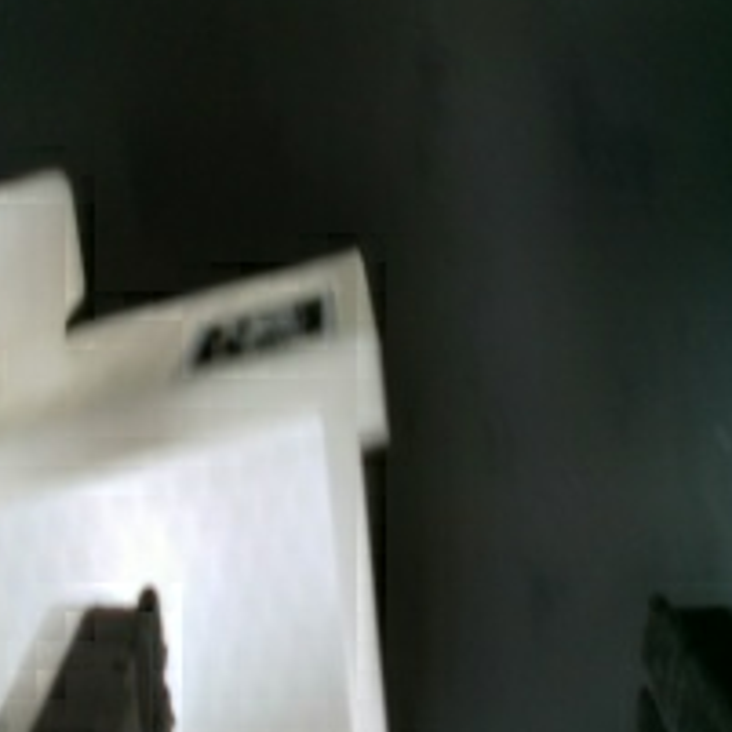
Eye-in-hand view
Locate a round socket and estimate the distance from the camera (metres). I don't see the round socket anywhere in the frame.
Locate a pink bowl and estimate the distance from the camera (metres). I can't spot any pink bowl.
Determine whether the surface at (216, 413) is positioned farther from the camera than the surface at (245, 227). Reply YES or NO. NO
What's the distance from my viewpoint to the surface at (573, 151)? Round it. 0.12 meters
